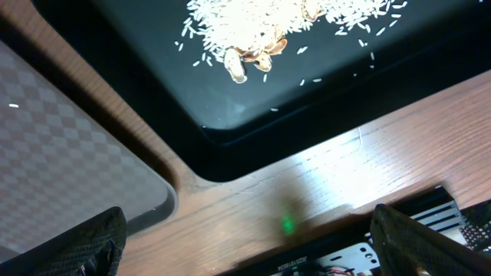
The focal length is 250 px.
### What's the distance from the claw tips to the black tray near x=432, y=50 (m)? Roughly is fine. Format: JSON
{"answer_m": 0.19}

